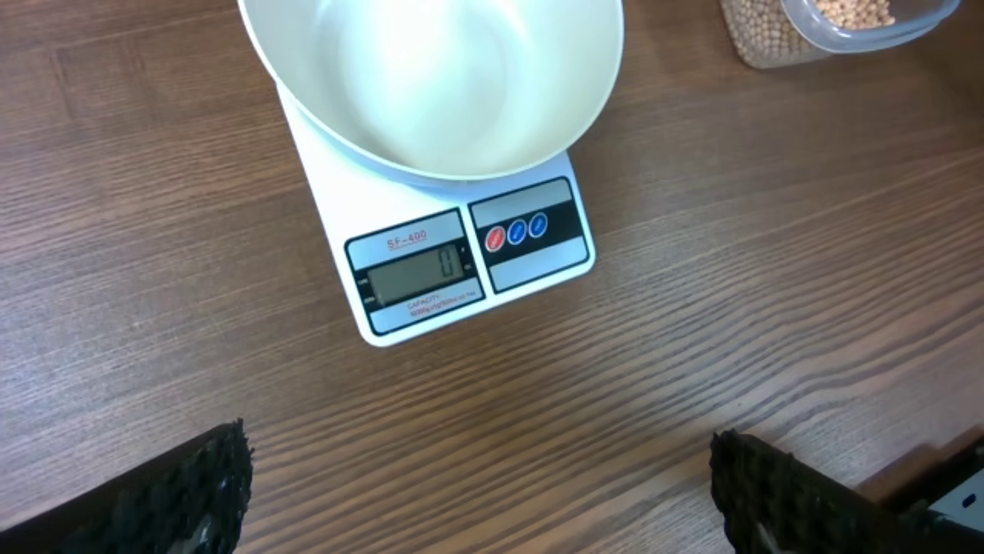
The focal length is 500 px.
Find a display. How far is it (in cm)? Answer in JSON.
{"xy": [422, 271], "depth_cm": 28.2}
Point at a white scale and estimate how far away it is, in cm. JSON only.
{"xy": [446, 251], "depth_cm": 28.7}
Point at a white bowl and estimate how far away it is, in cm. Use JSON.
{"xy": [455, 86], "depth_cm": 27.9}
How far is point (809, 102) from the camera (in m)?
0.403
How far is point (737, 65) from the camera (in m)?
0.386
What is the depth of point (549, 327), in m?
0.320
